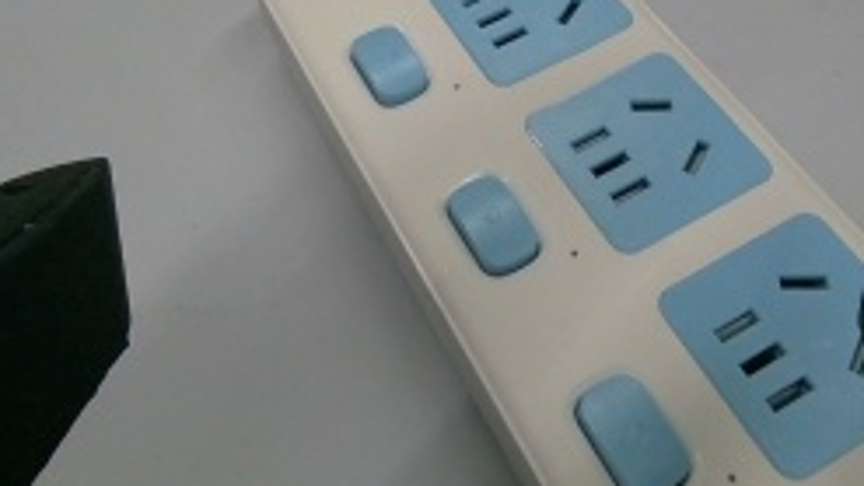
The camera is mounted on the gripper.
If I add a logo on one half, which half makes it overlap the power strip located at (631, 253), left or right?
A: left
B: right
B
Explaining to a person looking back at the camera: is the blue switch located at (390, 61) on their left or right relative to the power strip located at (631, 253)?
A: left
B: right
B
